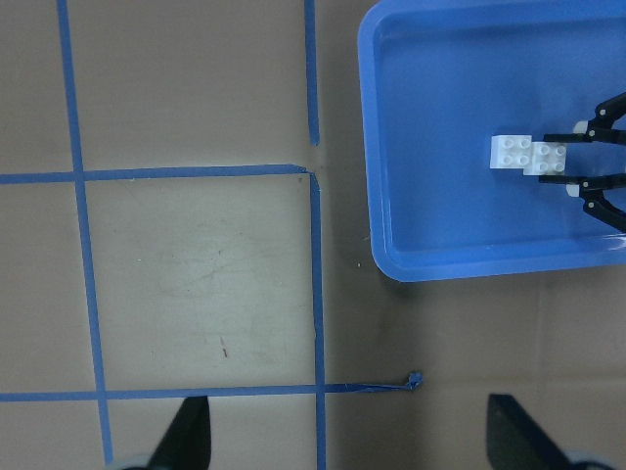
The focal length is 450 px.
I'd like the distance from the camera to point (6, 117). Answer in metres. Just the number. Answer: 0.454
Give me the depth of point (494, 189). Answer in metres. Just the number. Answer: 0.467
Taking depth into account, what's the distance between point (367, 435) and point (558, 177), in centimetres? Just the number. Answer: 33.8
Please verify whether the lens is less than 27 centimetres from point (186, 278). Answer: Nope
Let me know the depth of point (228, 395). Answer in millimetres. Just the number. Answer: 500
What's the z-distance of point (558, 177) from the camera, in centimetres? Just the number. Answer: 43.7
